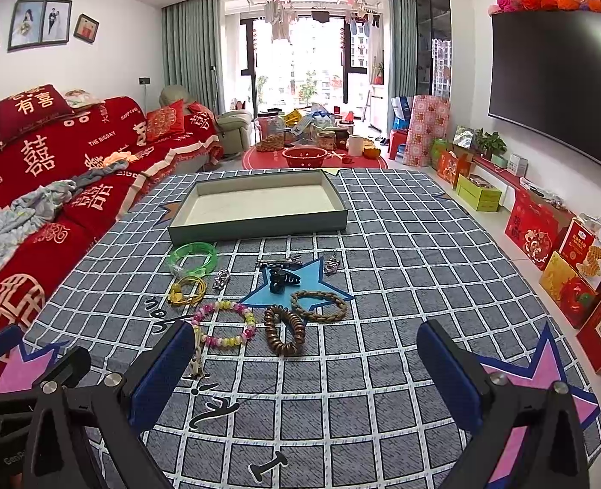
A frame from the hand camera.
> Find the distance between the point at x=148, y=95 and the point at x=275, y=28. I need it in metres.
2.514
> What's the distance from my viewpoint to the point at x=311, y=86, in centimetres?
416.9
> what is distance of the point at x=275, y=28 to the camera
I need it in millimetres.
3325
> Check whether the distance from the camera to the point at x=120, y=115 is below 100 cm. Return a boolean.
False
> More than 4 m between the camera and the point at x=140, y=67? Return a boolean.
False
